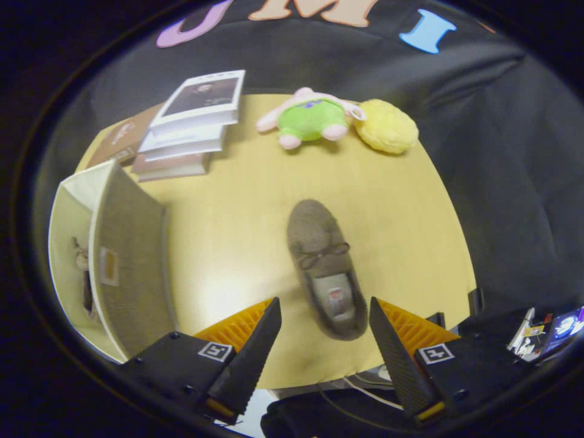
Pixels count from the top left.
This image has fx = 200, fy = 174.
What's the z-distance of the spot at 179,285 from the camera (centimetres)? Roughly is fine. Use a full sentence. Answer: Along the camera's viewing axis, the spot at 179,285 is 26 centimeters out.
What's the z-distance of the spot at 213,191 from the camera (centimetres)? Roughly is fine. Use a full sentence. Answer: Along the camera's viewing axis, the spot at 213,191 is 34 centimeters out.
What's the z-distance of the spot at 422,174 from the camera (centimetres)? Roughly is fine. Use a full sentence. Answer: Along the camera's viewing axis, the spot at 422,174 is 43 centimeters out.
